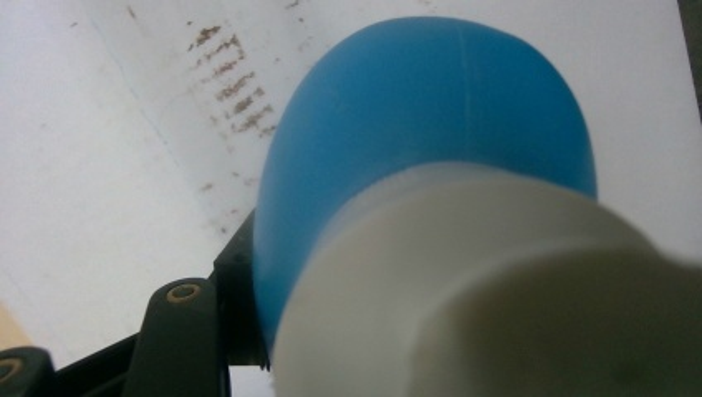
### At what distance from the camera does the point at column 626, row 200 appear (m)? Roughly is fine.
Approximately 0.21 m

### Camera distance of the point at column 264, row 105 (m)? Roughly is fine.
Approximately 0.22 m

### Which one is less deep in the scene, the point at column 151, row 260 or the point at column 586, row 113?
The point at column 586, row 113

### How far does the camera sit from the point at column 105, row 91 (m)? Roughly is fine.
Approximately 0.23 m

